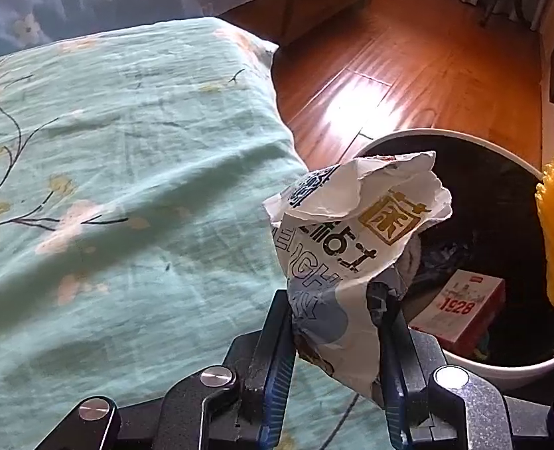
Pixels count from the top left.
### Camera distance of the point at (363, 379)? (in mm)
97 millimetres.

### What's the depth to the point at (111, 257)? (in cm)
18.8 centimetres.

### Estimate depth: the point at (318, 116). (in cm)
105.1 centimetres.

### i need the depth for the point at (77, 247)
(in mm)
185 millimetres.

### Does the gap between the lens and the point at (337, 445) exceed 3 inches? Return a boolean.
True

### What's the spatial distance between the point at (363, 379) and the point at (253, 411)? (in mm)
34 millimetres.

